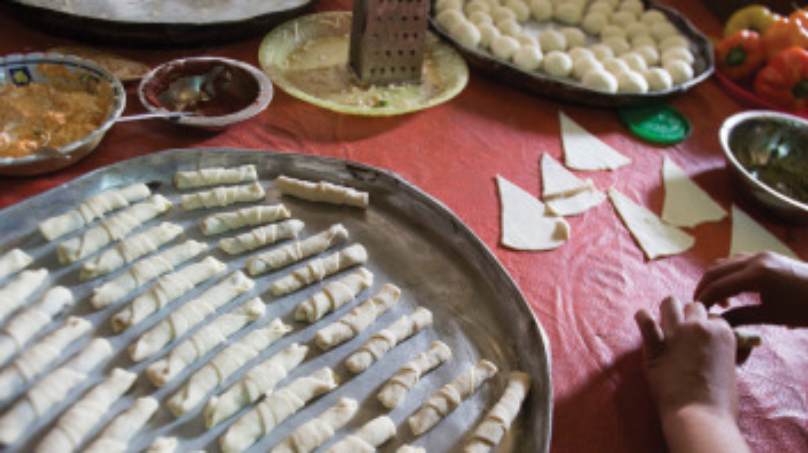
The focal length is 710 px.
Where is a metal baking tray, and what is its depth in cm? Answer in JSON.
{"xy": [573, 85], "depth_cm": 93.3}
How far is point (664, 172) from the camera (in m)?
0.90
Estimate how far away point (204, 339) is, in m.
0.57
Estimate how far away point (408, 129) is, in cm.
86.4
